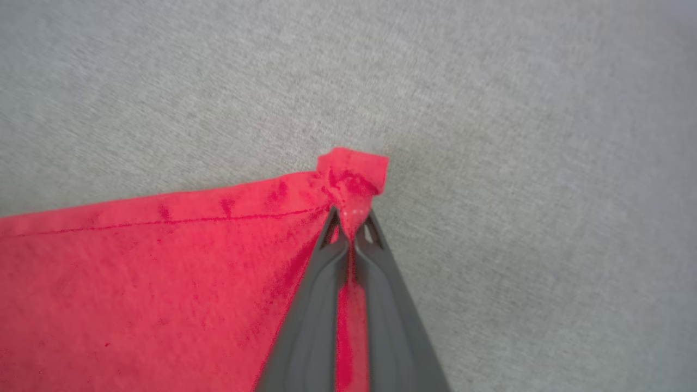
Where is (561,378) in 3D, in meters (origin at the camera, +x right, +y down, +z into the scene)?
(0.123, 0.106, 0.146)

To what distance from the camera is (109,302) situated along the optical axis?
122 mm

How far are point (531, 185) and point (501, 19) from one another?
10.2cm

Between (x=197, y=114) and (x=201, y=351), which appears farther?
(x=197, y=114)

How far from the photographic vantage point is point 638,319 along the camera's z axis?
0.15 metres

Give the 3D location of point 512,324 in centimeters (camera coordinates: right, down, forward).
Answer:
(9.1, 7.2, 14.4)

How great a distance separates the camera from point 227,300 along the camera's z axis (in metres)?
0.12

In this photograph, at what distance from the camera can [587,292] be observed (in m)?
0.15

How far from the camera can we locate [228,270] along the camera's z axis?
12.4cm

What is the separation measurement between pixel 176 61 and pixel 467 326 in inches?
8.55

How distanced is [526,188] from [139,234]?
20.0cm

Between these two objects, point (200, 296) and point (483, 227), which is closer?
point (200, 296)

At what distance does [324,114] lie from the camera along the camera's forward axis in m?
0.15

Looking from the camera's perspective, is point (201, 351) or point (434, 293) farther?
point (434, 293)

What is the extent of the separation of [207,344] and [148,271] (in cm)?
4.3

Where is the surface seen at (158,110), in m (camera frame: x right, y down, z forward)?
(-0.103, -0.046, 0.144)

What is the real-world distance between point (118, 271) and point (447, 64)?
0.20 meters

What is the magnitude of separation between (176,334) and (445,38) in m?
0.21

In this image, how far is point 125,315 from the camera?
12.2 cm

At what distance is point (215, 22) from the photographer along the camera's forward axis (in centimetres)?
14.8

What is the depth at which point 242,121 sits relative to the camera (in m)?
0.14
